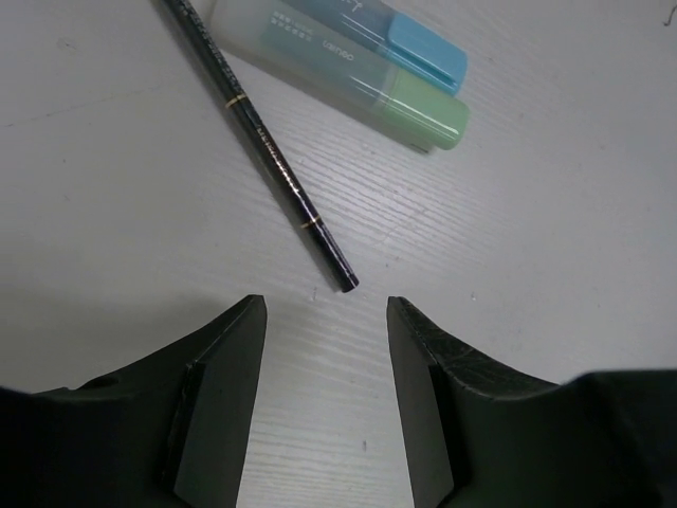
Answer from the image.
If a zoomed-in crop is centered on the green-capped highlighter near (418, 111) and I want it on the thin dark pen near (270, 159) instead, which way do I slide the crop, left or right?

Left

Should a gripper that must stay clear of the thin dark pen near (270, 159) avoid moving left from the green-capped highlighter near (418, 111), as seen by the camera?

Yes

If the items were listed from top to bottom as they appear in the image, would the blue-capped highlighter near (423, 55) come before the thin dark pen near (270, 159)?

Yes

